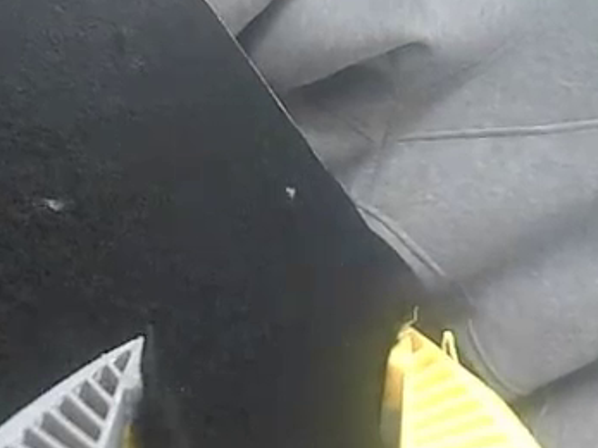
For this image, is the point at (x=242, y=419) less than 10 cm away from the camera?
no
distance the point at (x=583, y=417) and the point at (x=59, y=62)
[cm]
50.5 cm
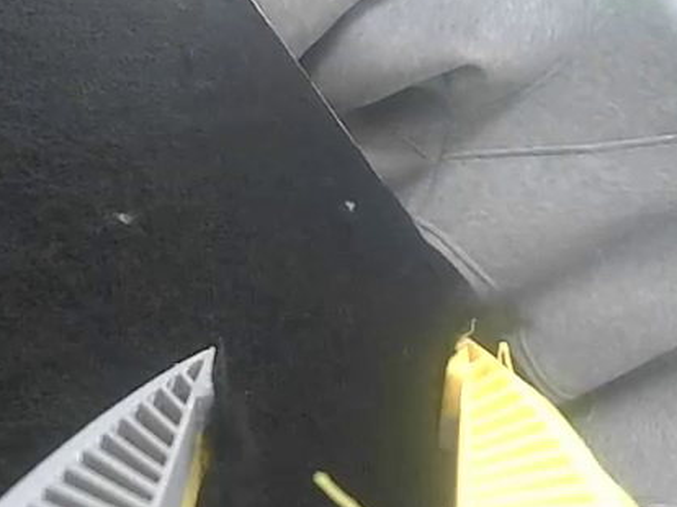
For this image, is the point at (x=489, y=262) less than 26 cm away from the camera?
no
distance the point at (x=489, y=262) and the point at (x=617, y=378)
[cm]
14.7 cm
